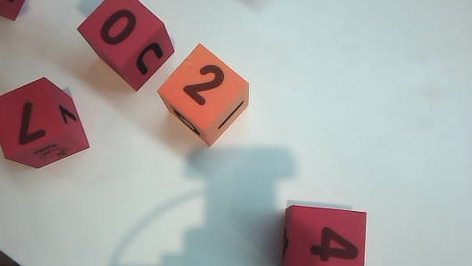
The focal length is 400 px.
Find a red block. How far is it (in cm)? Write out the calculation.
Location: (35, 119)
Opposite edges: (22, 86), (51, 161)
Size in pixels = sqrt((51 - 22)^2 + (161 - 86)^2) = 80 px
Actual size: about 6.6 cm
Distance from the camera = focal length * actual size / size in pixels = 400 * 6.6 / 80 = 33.0 cm
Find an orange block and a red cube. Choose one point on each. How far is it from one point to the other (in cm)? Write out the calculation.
Orange block: pixel (205, 92), depth: about 30.4 cm
Red cube: pixel (325, 238), depth: about 28.0 cm
Gap in the image plane: about 13.5 cm
Depth gap = 30.4 - 28.0 = 2.4 cm
Straight-line distance = sqrt(gap in the image plane^2 + depth gap^2) = sqrt(13.5^2 + 2.4^2) = 13.7 cm
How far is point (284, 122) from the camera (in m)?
0.35
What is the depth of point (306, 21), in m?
0.36
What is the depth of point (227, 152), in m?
0.35
